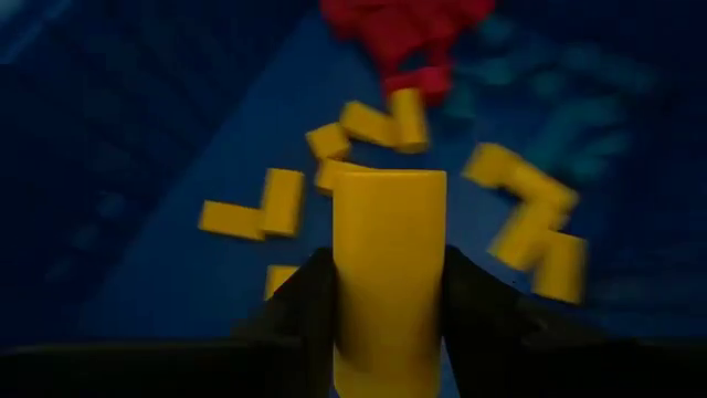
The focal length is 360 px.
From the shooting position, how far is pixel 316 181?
1.210ft

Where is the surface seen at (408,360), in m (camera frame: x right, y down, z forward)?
(0.013, 0.040, 0.091)

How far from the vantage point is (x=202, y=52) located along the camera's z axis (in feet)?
0.995

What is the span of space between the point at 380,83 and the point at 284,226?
18.7cm

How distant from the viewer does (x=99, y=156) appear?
267 millimetres

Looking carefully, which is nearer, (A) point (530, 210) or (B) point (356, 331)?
(B) point (356, 331)

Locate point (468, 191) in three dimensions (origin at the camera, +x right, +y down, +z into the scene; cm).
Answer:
(11.4, -1.0, 36.2)

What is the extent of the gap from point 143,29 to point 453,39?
0.957 feet

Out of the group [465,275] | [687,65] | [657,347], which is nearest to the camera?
[657,347]

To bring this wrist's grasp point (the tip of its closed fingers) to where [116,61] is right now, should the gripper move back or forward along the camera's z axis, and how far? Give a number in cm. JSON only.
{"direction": "forward", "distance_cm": 12.9}

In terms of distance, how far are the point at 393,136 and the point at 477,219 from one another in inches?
4.66

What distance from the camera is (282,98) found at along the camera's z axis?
0.391 metres

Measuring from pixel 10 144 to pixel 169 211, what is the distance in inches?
6.19

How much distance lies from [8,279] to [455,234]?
361 millimetres

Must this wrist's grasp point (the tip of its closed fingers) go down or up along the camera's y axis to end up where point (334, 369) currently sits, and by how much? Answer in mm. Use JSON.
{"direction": "down", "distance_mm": 27}

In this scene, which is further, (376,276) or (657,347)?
(376,276)

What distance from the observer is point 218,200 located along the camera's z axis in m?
0.362

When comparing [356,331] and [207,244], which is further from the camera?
[207,244]

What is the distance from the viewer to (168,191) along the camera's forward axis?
360mm

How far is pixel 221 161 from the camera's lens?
37.2 cm

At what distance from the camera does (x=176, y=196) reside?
362mm

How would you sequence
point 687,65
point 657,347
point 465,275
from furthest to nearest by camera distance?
point 687,65 > point 465,275 > point 657,347

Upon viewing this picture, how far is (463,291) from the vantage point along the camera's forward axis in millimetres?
82

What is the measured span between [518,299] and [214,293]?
323 mm

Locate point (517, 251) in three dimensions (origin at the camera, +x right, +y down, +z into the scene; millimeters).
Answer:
(152, 47, 335)

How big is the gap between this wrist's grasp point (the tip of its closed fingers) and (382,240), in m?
0.024

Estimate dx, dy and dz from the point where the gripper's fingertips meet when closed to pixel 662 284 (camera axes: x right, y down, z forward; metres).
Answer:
(0.208, 0.040, 0.142)
